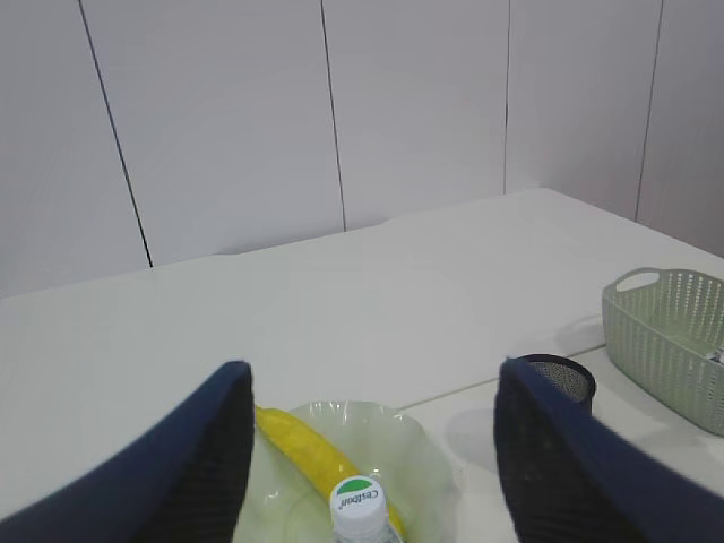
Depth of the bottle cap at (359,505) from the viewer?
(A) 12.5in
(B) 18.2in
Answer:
A
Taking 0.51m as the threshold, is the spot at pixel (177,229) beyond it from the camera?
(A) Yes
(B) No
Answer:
A
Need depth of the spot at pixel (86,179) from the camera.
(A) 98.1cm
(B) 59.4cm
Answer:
A
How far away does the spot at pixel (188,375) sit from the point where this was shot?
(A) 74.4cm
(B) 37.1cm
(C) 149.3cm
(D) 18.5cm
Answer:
A
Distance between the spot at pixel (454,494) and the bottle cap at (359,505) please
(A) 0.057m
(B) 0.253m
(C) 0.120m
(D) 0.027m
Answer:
B
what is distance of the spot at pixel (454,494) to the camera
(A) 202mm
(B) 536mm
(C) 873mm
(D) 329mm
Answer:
B
